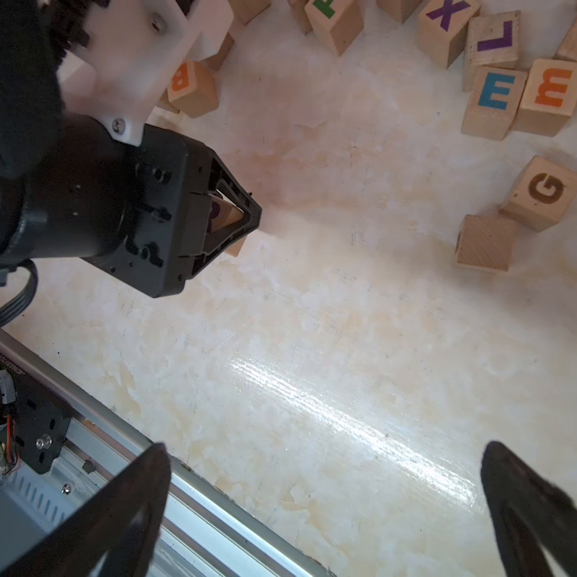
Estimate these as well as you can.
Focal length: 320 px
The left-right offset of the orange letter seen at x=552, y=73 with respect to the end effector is 5.4 inches to the right.
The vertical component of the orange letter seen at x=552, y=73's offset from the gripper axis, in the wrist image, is 4.1 inches up.
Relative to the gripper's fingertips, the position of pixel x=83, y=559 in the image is lower.
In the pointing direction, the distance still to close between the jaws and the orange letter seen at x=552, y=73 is 6.5 inches.
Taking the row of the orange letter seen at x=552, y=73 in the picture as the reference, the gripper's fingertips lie below it.
